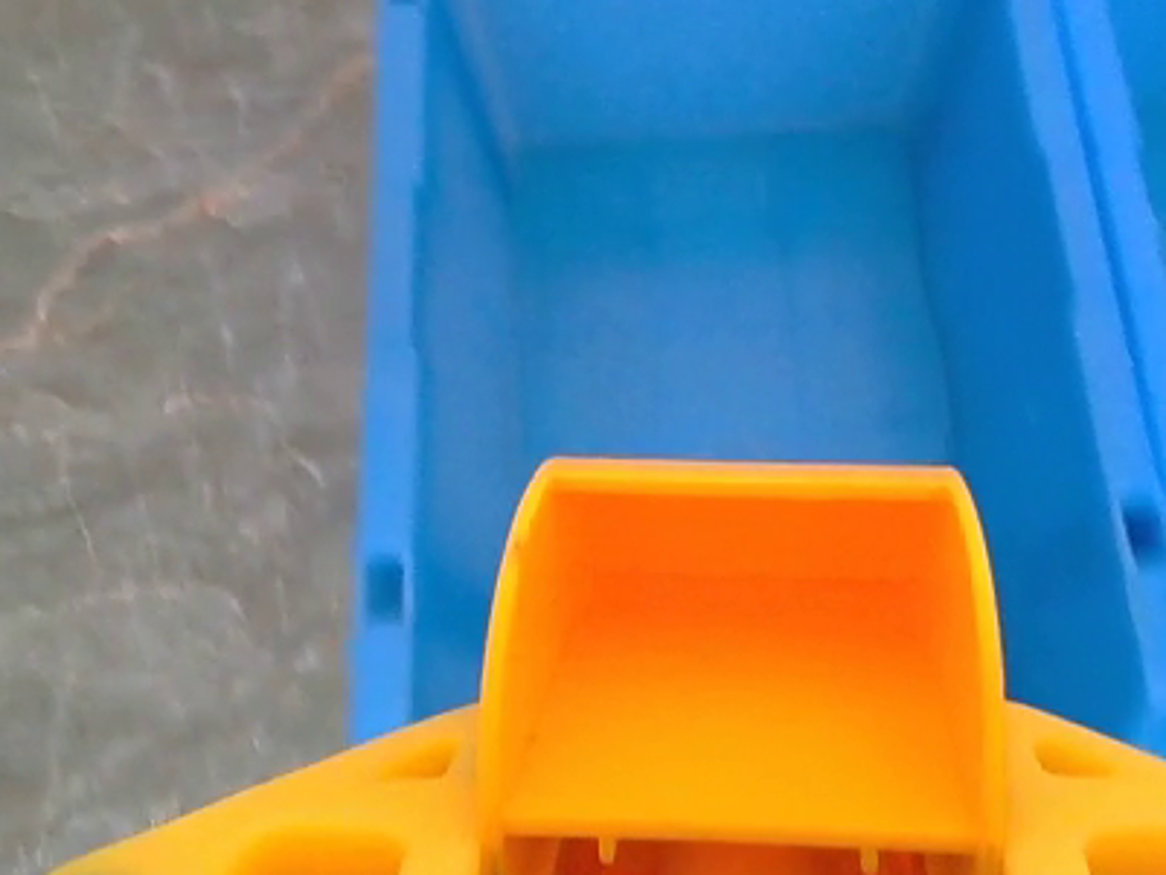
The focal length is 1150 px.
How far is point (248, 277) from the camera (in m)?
0.35
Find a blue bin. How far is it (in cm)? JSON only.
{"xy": [734, 184], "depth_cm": 36.1}
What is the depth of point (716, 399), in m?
0.34
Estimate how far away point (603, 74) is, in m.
0.33
